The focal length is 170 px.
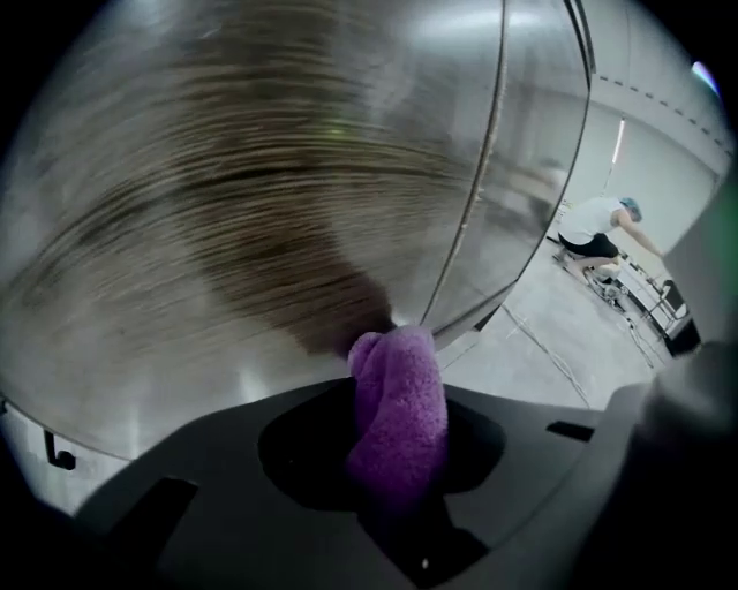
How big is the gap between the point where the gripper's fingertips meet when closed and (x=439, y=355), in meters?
0.378

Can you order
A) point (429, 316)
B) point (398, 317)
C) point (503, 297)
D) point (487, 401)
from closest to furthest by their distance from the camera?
1. point (487, 401)
2. point (398, 317)
3. point (429, 316)
4. point (503, 297)

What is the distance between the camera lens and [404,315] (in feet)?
0.413

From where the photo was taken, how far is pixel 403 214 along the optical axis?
0.068 meters

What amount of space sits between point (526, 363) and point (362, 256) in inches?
26.02

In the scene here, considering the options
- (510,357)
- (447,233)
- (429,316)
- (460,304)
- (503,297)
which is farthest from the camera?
(510,357)

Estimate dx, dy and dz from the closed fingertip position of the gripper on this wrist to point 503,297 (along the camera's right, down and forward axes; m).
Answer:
(0.312, -0.045, 0.256)

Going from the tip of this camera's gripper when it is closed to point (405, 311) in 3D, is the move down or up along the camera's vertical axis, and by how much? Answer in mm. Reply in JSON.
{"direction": "up", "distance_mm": 41}

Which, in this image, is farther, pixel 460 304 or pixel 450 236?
pixel 460 304

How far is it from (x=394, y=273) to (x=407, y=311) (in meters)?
0.045

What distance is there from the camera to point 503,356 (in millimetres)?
446

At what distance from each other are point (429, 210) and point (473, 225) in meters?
0.050

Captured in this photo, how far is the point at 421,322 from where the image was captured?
6.07 inches

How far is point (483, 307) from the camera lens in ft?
0.937

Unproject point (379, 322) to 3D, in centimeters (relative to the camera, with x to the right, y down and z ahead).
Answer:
(0.5, 1.8, 11.3)

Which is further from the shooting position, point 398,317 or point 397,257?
point 398,317

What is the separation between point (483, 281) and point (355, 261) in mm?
189

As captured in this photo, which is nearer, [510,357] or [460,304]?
[460,304]

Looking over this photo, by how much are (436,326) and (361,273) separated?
149mm

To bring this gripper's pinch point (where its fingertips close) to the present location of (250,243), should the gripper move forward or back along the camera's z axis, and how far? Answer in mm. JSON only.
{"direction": "back", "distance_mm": 66}

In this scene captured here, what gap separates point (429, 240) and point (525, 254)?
0.312 m

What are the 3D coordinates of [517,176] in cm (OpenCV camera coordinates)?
(11.2, -9.1, 9.5)

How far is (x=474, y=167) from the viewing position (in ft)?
0.226

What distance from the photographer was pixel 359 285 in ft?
0.265

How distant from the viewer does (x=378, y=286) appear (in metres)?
0.089

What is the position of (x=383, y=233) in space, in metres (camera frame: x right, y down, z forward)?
(0.005, -0.025, 0.069)

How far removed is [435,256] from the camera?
0.327 ft
